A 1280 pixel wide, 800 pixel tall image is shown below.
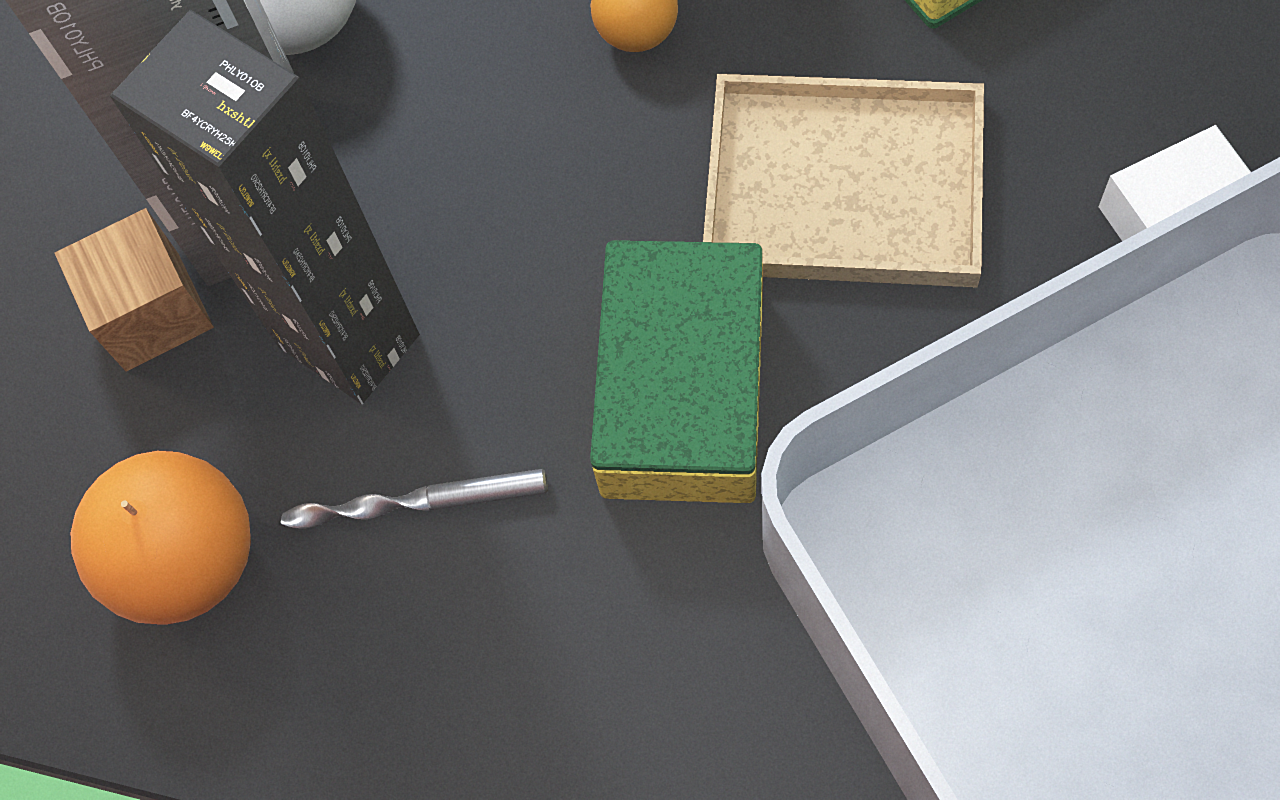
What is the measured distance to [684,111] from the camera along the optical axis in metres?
0.731

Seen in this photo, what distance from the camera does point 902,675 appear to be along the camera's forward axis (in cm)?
62.8

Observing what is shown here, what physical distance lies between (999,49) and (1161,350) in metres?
0.157

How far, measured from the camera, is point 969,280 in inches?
26.93

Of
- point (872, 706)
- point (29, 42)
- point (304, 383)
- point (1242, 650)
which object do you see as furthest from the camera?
point (29, 42)

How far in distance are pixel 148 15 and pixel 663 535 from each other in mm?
272

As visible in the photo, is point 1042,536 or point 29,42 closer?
point 1042,536

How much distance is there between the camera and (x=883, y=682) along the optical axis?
567 millimetres

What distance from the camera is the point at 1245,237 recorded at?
2.233ft

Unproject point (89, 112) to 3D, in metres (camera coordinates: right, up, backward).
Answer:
(-0.194, 0.102, -0.586)

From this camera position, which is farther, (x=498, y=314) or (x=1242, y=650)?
(x=498, y=314)

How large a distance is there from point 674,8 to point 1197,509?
304mm

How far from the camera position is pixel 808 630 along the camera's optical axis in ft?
2.083

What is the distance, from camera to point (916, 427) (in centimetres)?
66.5

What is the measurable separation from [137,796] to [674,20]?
1.287 feet

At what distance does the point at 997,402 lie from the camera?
666mm

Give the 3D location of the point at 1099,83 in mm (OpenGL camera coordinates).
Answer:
(200, 138, -722)

